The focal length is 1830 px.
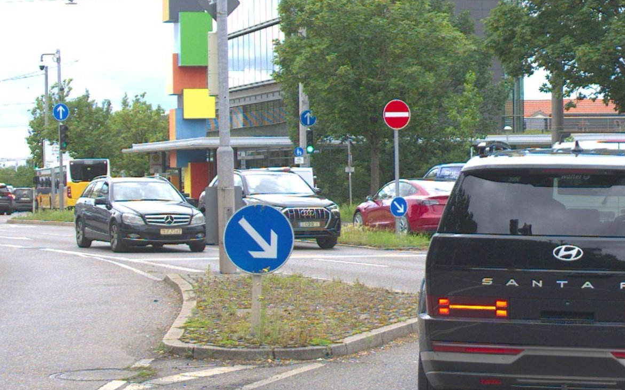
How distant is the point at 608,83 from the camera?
156 feet

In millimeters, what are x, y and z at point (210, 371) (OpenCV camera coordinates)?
(-826, 1419, 14852)

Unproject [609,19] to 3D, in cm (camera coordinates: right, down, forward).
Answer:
(753, -443, 4628)

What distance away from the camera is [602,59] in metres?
42.2

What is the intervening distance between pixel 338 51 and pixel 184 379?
147ft

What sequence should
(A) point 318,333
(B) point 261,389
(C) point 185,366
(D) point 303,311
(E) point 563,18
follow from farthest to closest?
1. (E) point 563,18
2. (D) point 303,311
3. (A) point 318,333
4. (C) point 185,366
5. (B) point 261,389

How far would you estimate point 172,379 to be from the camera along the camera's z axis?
14.6 metres

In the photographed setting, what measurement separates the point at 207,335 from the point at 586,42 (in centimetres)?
2937

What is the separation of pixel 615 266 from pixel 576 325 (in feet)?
1.28

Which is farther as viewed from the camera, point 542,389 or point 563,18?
point 563,18

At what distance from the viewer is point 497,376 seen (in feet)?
32.4

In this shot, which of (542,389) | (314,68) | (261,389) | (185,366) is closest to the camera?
(542,389)

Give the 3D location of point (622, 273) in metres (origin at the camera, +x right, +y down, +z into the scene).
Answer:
(1.64, 0.41, 9.66)

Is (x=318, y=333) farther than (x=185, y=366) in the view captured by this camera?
Yes

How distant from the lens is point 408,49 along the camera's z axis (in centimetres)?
6040

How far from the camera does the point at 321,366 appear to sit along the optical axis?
48.8 ft

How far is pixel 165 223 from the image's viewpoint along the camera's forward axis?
3434cm

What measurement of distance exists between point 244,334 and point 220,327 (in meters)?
0.76

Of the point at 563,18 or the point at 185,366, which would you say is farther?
the point at 563,18

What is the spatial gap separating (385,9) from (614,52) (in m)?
17.4

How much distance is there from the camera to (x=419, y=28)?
58.9 metres

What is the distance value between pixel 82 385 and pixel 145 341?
10.9 ft

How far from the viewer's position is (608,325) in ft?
31.8
